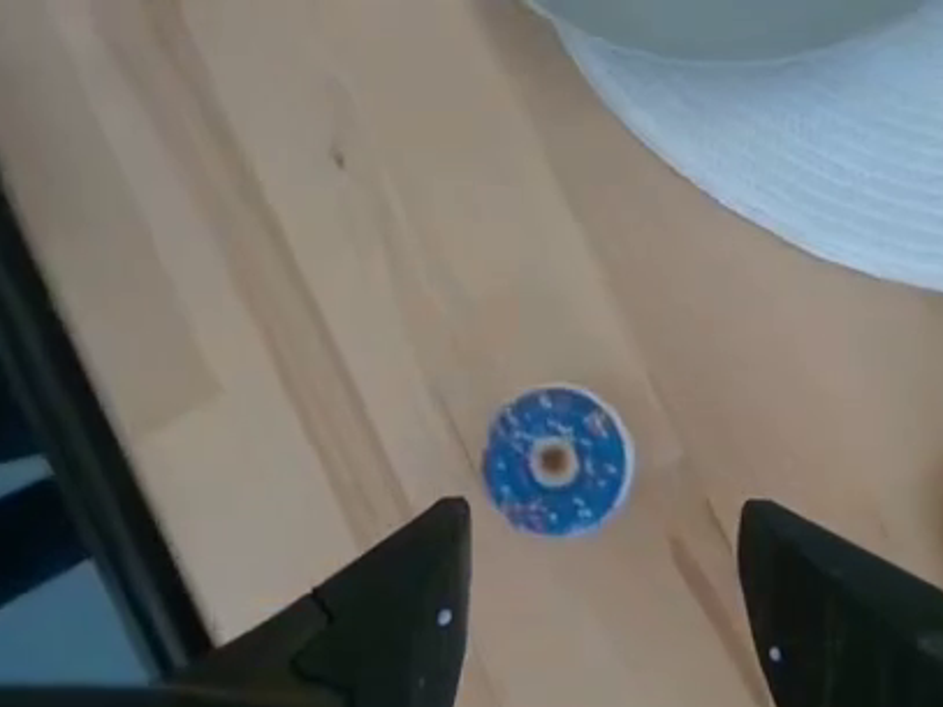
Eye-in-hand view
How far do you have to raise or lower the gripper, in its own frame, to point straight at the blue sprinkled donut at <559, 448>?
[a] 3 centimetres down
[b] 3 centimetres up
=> [a] 3 centimetres down
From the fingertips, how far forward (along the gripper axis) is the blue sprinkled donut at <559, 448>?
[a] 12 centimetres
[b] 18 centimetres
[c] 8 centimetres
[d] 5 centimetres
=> [a] 12 centimetres
